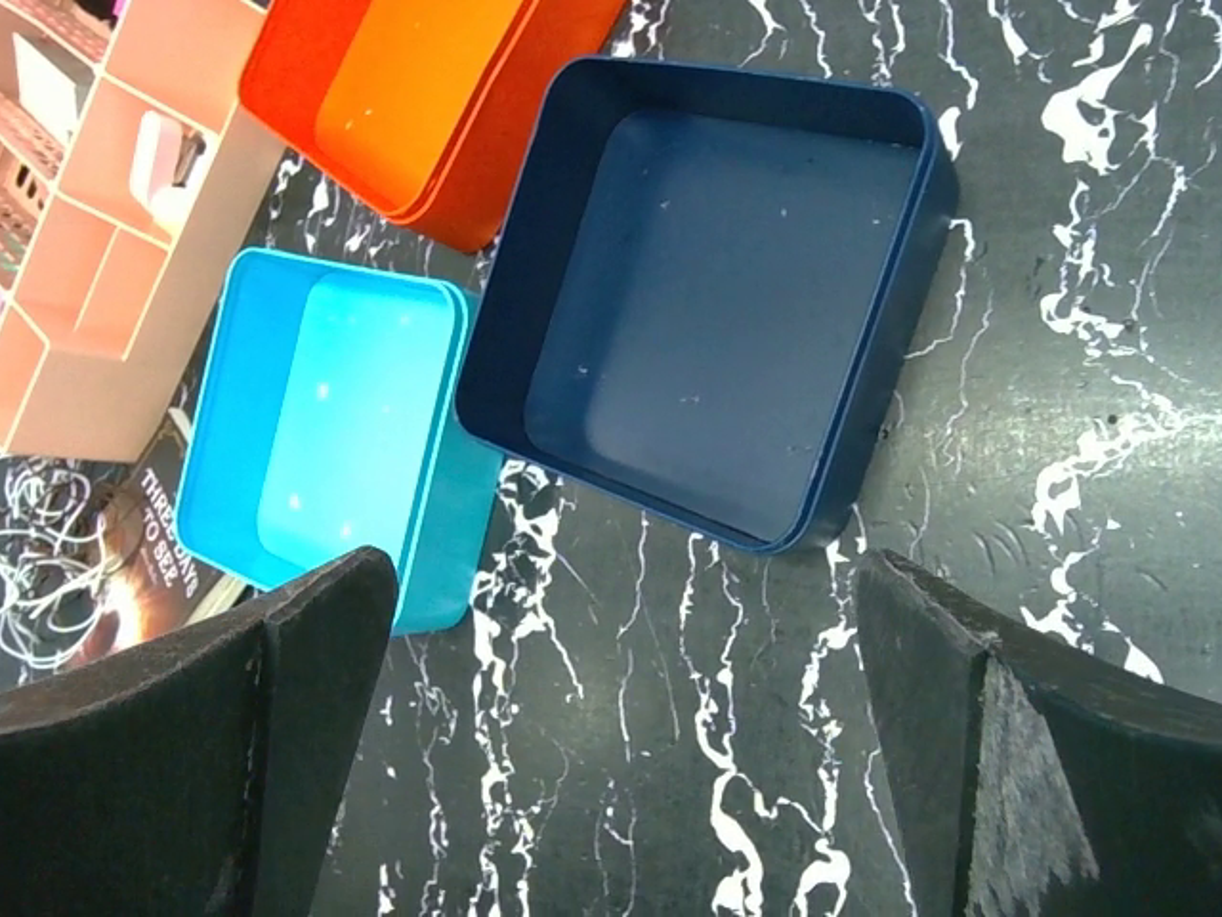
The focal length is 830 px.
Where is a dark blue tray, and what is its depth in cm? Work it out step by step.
Location: (724, 230)
Endpoints: (508, 216), (905, 348)
Span in the image = sqrt((905 - 508)^2 + (348 - 216)^2) = 418 px
Physical span ≈ 19.2 cm
Distance = focal length * physical span / span in the image = 830 * 19.2 / 418 = 38.1 cm
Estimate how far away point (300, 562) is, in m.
0.515
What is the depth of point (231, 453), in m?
0.509
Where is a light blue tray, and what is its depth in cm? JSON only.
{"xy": [337, 463], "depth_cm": 50.6}
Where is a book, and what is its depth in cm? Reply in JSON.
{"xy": [163, 591], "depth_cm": 56.0}
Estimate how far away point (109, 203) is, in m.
0.531
